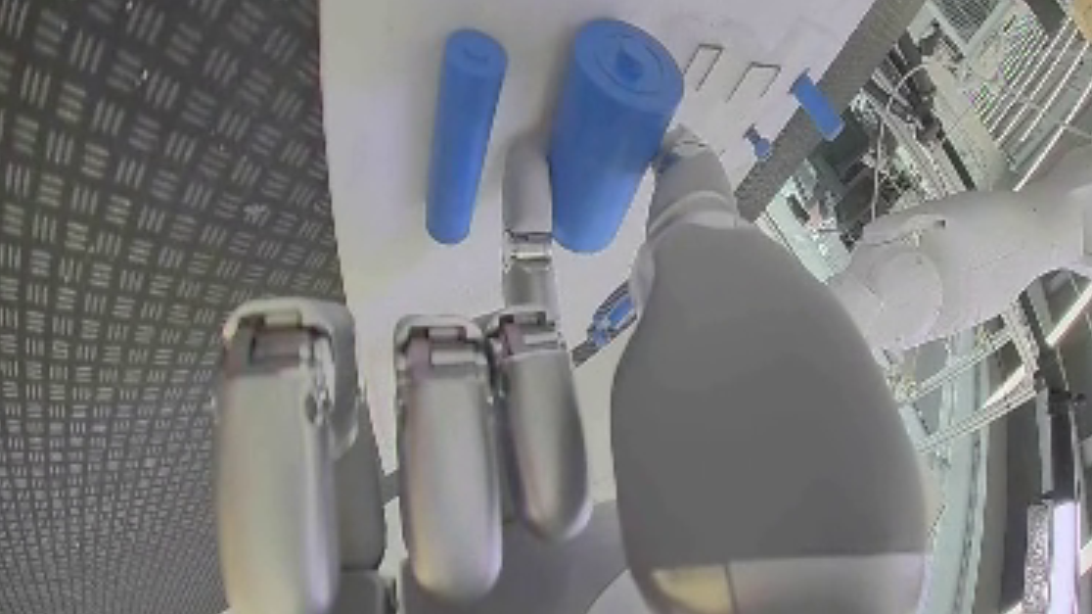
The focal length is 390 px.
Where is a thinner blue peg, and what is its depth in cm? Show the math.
Location: (462, 130)
Edges: (451, 241), (477, 31)
Apparent span = sqrt((477 - 451)^2 + (241 - 31)^2) = 212 px
Real span: about 4.7 cm
Distance from the camera = focal length * real span / apparent span = 390 * 4.7 / 212 = 8.6 cm
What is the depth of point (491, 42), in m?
0.080
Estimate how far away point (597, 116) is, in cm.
10.1
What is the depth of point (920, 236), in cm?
31.5
